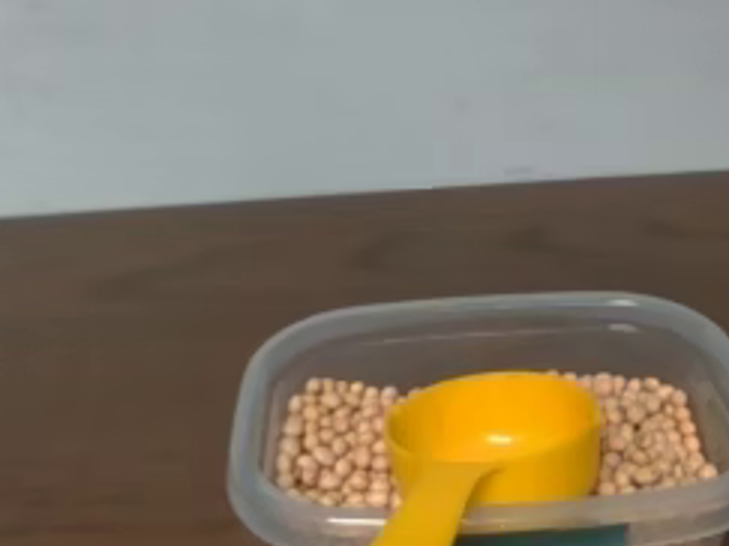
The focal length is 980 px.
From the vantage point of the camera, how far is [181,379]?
449 millimetres

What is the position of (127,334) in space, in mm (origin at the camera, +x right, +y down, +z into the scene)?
(-117, 31, 490)

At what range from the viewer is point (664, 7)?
0.572 m

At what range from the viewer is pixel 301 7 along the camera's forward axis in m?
0.572

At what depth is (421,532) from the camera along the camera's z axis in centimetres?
22.9

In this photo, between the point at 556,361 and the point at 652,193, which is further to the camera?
the point at 652,193

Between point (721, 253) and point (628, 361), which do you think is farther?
point (721, 253)

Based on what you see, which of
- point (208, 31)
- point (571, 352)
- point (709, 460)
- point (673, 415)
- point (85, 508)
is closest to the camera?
point (709, 460)

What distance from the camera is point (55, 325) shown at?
503 mm

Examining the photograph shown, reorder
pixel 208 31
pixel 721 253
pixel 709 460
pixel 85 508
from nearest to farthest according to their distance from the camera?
pixel 709 460 → pixel 85 508 → pixel 721 253 → pixel 208 31

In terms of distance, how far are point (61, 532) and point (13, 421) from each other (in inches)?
3.37

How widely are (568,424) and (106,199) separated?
1.357 ft

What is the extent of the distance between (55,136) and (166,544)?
33.1 centimetres

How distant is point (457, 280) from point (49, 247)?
0.818ft

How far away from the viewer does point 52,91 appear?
59.3cm

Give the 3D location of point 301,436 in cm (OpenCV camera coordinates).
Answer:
(-2.0, 5.3, 31.6)

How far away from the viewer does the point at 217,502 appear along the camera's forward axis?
370 millimetres

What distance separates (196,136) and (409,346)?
0.310 meters

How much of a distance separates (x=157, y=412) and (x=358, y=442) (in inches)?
5.60

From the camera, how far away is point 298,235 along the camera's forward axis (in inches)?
22.58

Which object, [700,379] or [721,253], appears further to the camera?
[721,253]

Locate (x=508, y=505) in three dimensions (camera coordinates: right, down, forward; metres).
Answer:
(0.037, 0.060, 0.245)

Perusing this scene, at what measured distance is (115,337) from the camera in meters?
0.488
